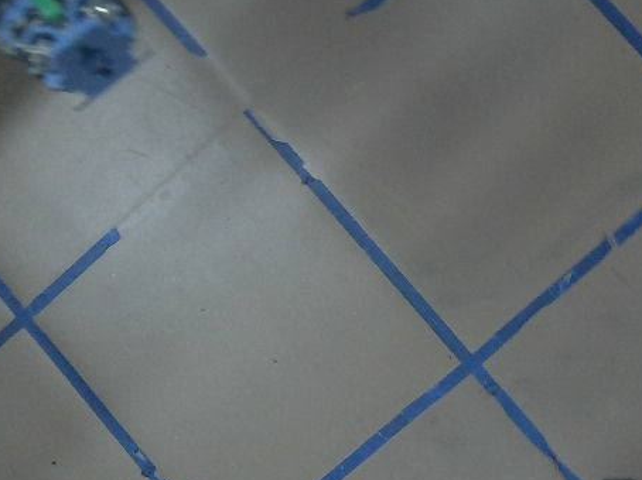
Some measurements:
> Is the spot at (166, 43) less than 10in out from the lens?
no
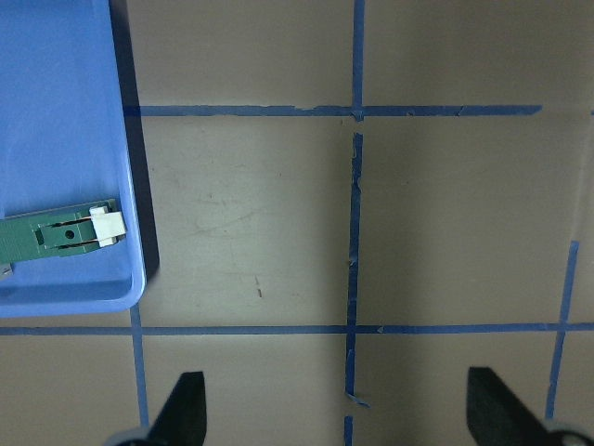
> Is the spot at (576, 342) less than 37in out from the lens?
yes
